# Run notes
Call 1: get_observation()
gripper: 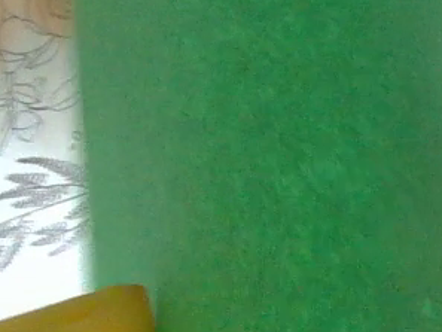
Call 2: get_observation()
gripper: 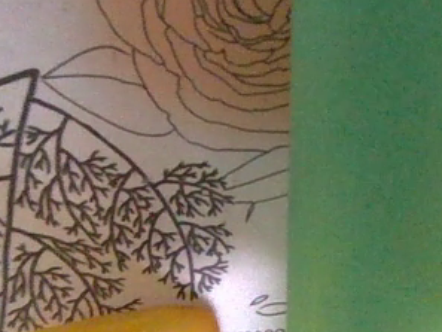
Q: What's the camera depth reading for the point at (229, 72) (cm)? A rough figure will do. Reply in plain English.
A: By my estimate, the point at (229, 72) is 7cm from the camera.
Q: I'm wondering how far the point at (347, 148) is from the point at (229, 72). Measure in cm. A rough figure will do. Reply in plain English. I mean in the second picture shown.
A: Straight-line distance, the point at (229, 72) to the point at (347, 148): 2cm.
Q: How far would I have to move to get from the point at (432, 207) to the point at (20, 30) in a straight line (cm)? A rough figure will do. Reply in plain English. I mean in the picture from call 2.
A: Measured point to point, the point at (432, 207) and the point at (20, 30) are 6cm apart.
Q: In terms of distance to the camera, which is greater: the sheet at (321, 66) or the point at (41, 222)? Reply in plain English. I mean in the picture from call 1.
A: Between the sheet at (321, 66) and the point at (41, 222), the one lying at greater depth is the point at (41, 222).
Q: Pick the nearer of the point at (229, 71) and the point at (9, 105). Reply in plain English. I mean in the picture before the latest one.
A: Between the point at (229, 71) and the point at (9, 105), the one that comes first in depth is the point at (229, 71).
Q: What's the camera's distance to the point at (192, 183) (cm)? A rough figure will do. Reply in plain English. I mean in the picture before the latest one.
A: The z-distance from the camera to the point at (192, 183) is 9cm.
